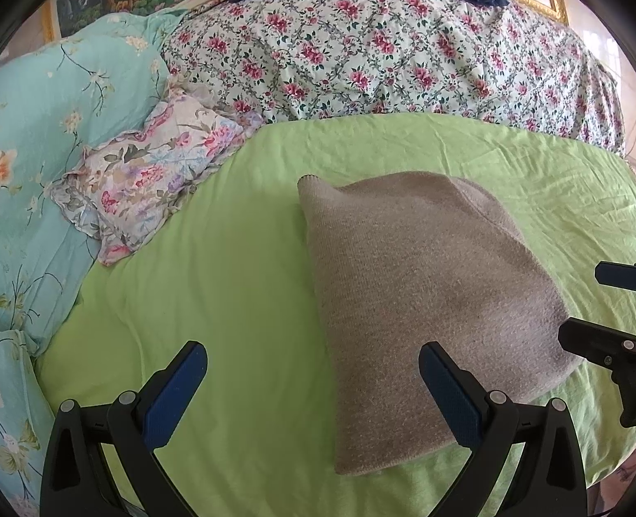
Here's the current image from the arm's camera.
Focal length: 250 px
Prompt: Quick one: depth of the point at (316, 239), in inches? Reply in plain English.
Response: The point at (316, 239) appears at a camera distance of 9.1 in.

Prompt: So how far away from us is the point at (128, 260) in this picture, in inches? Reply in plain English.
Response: In camera coordinates, the point at (128, 260) has a depth of 13.6 in.

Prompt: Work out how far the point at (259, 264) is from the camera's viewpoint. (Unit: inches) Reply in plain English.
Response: Looking through the camera, the point at (259, 264) is about 11.7 in away.

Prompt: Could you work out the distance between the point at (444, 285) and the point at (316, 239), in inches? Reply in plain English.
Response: The estimated distance from the point at (316, 239) to the point at (444, 285) is 4.7 in.

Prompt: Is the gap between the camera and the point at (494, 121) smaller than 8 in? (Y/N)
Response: N

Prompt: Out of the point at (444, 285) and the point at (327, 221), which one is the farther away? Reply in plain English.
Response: Between the point at (444, 285) and the point at (327, 221), the object deeper in the scene is the point at (327, 221).

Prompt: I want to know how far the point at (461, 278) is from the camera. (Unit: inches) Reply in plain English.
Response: The point at (461, 278) lies at roughly 6.9 in from the camera.

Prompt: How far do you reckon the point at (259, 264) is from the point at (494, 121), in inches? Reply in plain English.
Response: The Euclidean distance from the point at (259, 264) to the point at (494, 121) measures 25.5 in.

